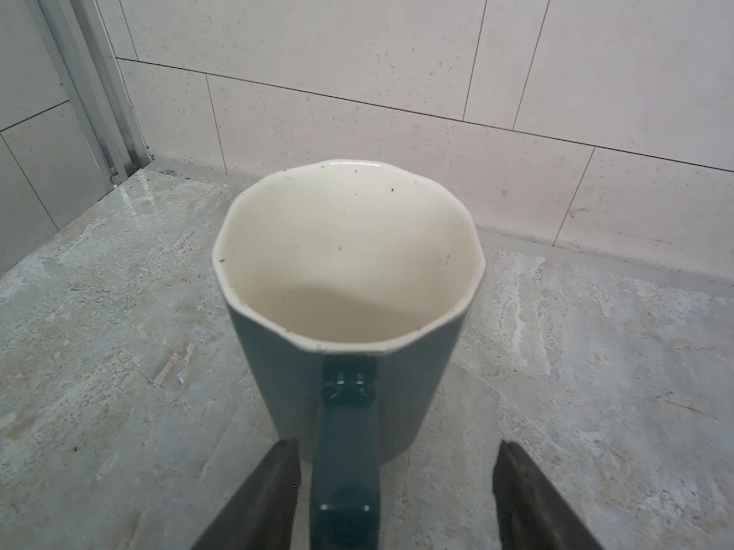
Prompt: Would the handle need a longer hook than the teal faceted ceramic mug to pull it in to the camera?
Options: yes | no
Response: no

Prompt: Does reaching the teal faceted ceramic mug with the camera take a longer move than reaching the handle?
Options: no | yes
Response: yes

